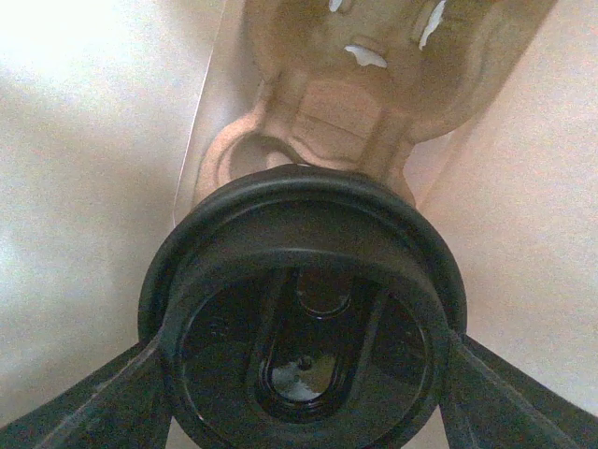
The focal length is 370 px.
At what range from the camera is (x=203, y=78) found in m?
0.251

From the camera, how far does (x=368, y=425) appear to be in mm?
92

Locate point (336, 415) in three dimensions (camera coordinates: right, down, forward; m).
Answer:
(0.010, 0.048, 0.091)

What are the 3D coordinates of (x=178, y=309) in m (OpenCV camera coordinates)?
(-0.024, 0.017, 0.077)

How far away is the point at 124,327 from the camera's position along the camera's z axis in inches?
7.03

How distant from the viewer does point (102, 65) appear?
0.222 metres

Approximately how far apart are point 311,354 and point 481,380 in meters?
0.040

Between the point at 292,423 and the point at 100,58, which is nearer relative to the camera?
the point at 292,423

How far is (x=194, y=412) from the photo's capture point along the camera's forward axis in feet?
0.276

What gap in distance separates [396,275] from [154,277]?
6.0cm

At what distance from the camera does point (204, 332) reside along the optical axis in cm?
8.2

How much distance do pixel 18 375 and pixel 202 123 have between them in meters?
0.166

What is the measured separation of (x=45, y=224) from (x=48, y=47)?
109 millimetres

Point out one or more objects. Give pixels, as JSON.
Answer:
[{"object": "moulded pulp tray", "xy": [336, 103]}]

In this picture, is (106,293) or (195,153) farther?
(195,153)

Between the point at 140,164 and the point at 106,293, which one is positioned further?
the point at 140,164

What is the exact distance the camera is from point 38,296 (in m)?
0.168

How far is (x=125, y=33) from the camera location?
0.234m
